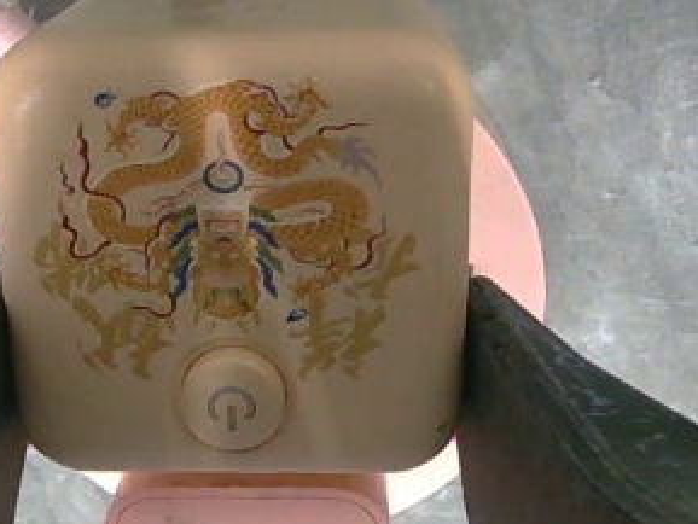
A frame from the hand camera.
From where the picture was taken, the spot at pixel (336, 235) is about 11.9 cm away.
The spot at pixel (213, 515) and the spot at pixel (636, 404) sit about 5.8 cm from each other.
From the look of it, the spot at pixel (636, 404) is 9.7 cm from the camera.
The spot at pixel (100, 1) lies at a distance from the spot at pixel (684, 423) of about 8.9 cm.
